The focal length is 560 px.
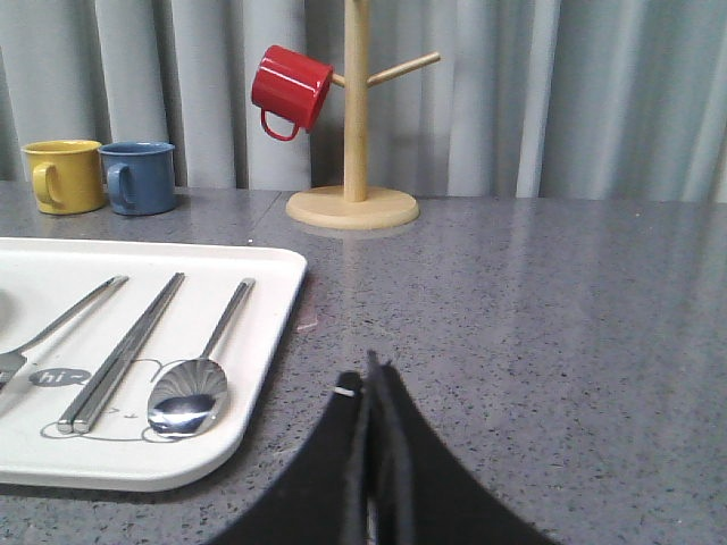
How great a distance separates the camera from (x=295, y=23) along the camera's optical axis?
2.123 ft

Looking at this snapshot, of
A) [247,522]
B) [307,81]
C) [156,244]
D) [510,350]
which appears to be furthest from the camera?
[307,81]

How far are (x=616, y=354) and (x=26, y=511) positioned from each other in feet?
1.022

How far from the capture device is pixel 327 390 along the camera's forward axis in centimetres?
29.9

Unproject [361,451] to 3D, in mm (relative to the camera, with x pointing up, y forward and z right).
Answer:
(-28, 83, 0)

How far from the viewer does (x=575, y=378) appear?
314 mm

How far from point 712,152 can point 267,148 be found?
535 mm

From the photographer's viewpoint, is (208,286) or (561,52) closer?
(208,286)

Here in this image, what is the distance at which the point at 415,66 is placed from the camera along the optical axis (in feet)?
1.865

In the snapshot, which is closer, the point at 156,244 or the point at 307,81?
the point at 156,244

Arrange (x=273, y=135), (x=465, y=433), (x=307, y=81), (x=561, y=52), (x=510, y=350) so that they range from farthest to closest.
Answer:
(x=561, y=52), (x=273, y=135), (x=307, y=81), (x=510, y=350), (x=465, y=433)

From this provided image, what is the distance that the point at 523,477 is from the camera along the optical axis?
241 millimetres

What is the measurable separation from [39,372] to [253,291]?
0.148m

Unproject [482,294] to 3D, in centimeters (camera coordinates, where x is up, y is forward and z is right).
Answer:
(-2.6, 41.9, 9.2)

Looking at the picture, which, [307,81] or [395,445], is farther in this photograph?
[307,81]

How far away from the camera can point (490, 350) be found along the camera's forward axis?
1.118 feet

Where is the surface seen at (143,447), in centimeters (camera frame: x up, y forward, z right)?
(-8.4, 25.2, -9.7)

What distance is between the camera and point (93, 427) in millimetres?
265

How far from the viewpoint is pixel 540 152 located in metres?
0.680

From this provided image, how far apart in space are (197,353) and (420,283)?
0.184 meters

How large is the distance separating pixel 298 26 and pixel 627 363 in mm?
513

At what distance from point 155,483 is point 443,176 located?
1.820ft

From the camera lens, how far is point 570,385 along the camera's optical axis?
308 millimetres
